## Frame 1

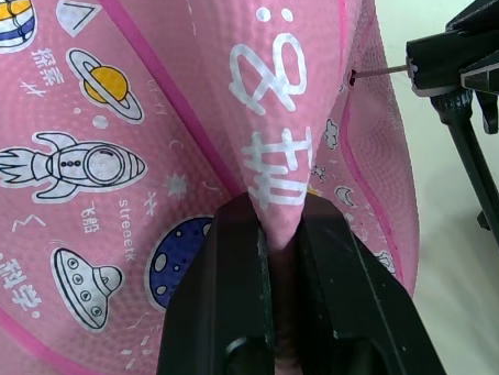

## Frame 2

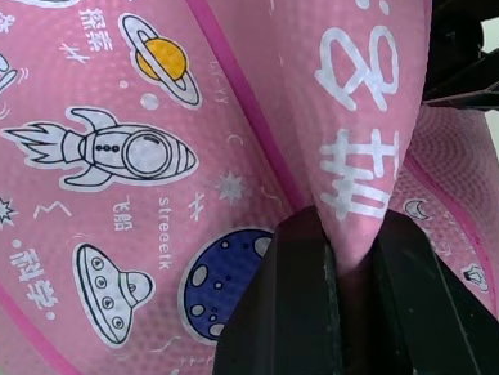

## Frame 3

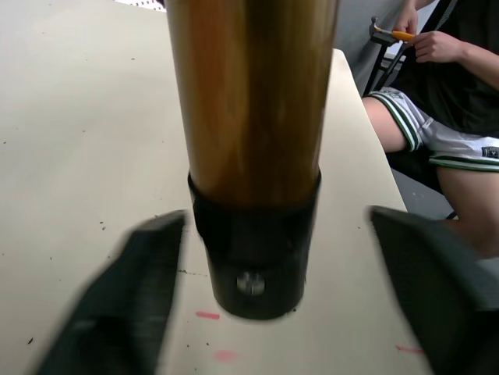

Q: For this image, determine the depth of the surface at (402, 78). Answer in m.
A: 0.868
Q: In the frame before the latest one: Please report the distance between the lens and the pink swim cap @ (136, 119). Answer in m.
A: 0.098
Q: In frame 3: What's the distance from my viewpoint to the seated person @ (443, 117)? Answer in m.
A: 0.803
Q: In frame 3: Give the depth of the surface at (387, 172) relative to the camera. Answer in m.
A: 0.248
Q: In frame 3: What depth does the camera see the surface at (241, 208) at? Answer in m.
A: 0.070
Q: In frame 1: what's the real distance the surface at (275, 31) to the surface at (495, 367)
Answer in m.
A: 0.200
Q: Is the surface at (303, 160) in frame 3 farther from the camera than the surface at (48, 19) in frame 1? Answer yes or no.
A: No
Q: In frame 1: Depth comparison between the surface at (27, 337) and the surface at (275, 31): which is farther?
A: surface at (27, 337)
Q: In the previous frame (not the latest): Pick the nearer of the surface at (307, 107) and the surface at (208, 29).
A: surface at (307, 107)
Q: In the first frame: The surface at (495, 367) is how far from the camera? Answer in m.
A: 0.200
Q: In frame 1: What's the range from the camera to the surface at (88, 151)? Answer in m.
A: 0.090
